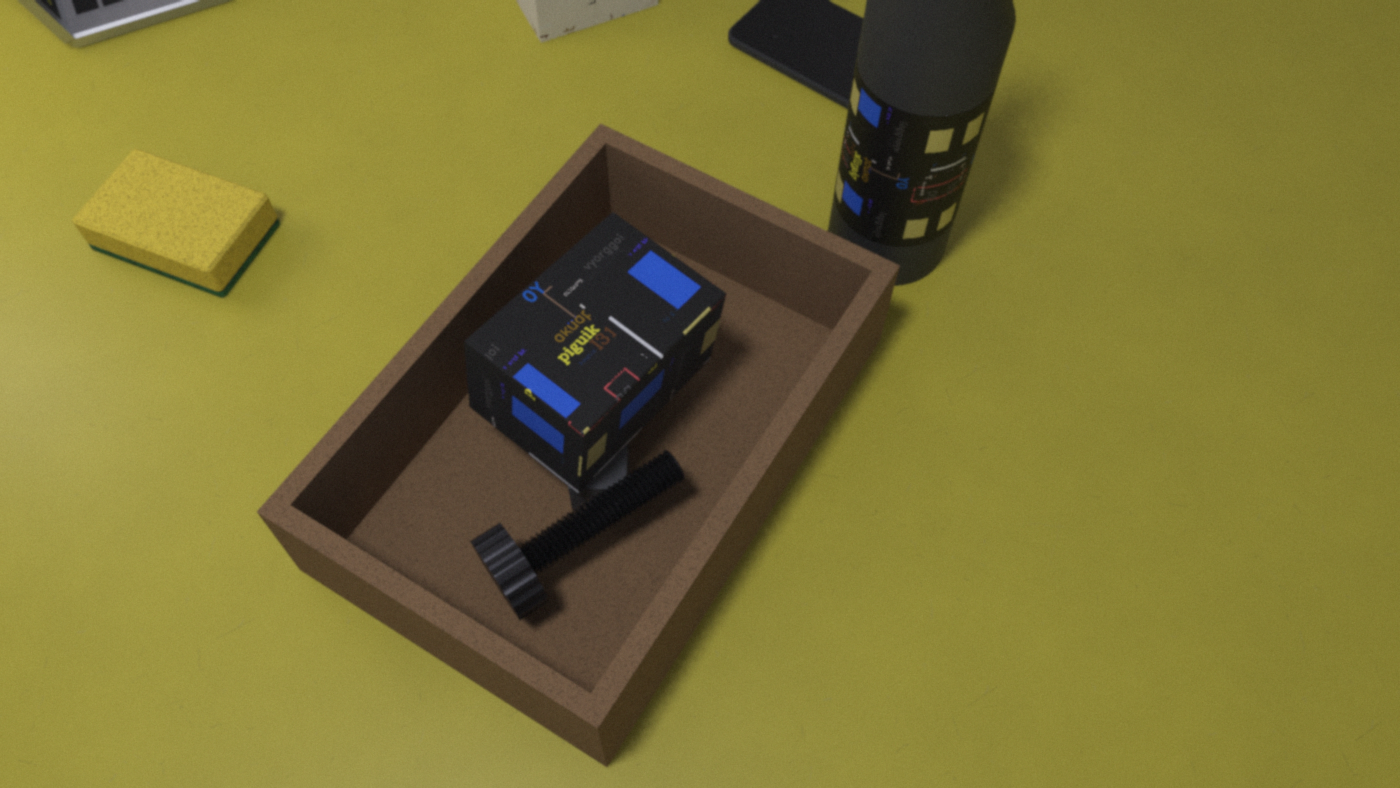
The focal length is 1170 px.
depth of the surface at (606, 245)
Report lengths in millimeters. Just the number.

623

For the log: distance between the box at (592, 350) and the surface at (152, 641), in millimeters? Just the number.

279

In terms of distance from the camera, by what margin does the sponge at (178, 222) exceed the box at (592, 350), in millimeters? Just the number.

130

